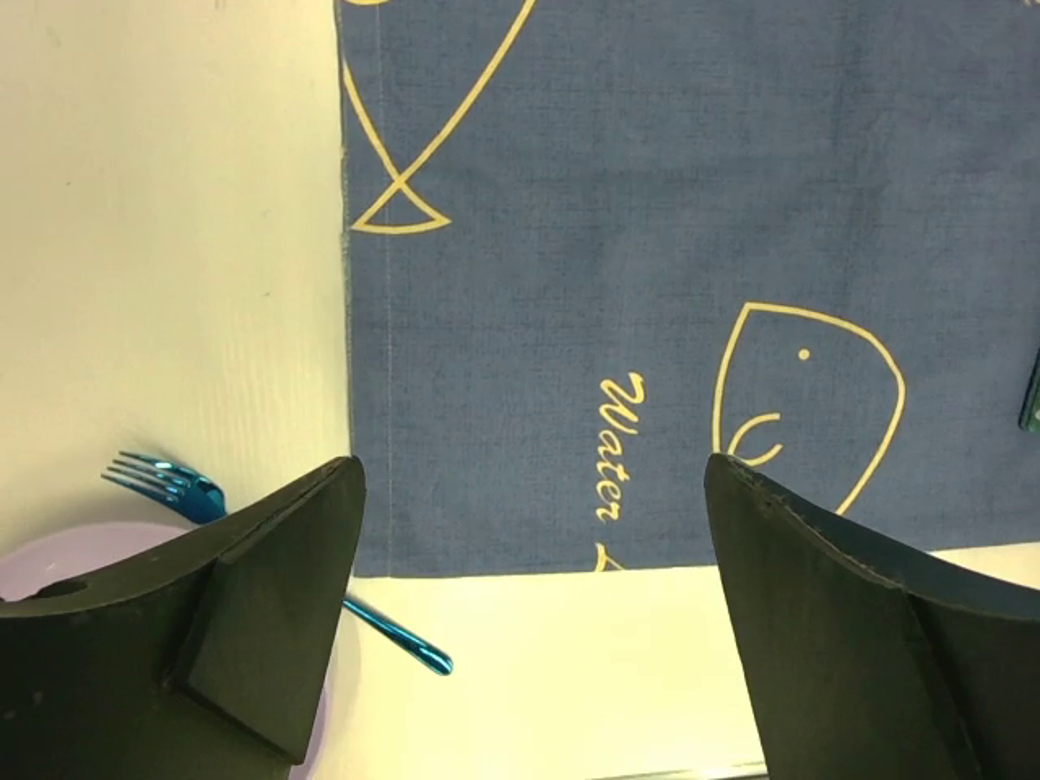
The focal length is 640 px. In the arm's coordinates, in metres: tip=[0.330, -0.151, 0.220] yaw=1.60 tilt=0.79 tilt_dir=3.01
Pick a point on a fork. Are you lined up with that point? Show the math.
Fork: pixel (160, 480)
Spot straight below the gripper: (479, 393)
Offset right in the image: about -0.169 m
Offset up in the image: about -0.044 m
Image right, in the arm's axes = (cos(yaw), sin(yaw)) = (cos(1.60), sin(1.60)) = (-0.029, 1.000)
Image up, in the arm's axes = (-sin(yaw), cos(yaw)) = (-1.000, -0.029)
Move = offset right * image right + offset up * image up = -0.169 * (-0.029, 1.000) + (-0.044) * (-1.000, -0.029) = (0.049, -0.168) m
Goal = tip + move = (0.330, -0.151) + (0.049, -0.168) = (0.379, -0.319) m
Length of the move = sqrt(0.049^2 + (-0.168)^2) = 0.175 m
Lined up (within 0.02 m)? 0.175 >= 0.02, so no
